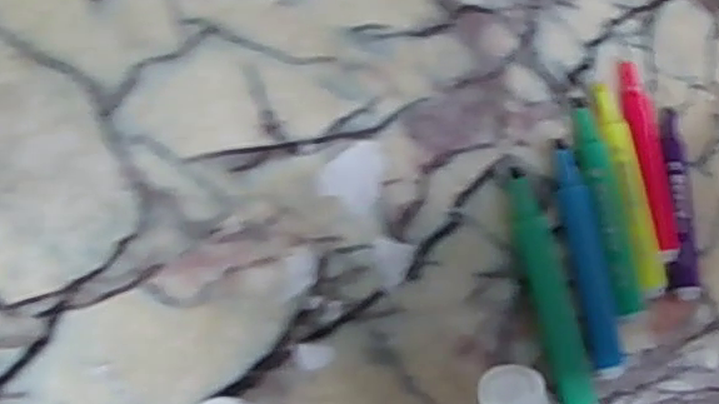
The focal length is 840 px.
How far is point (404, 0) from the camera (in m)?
0.38
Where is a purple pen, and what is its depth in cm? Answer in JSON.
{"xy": [683, 273], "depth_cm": 46.8}
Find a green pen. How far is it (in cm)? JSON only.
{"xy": [533, 242], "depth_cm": 37.8}
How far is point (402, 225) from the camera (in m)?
0.34
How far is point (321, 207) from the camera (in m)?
0.31
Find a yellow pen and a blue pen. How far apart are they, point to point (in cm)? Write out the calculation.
Yellow pen: at (617, 134), depth ≈ 45.2 cm
Blue pen: at (589, 268), depth ≈ 40.2 cm
Offset in the image plane ≈ 7.0 cm
Depth offset = 45.2 - 40.2 = 5.0 cm
Distance = sqrt(offset in the image plane^2 + depth offset^2) = sqrt(7.0^2 + 5.0^2) = 8.6 cm
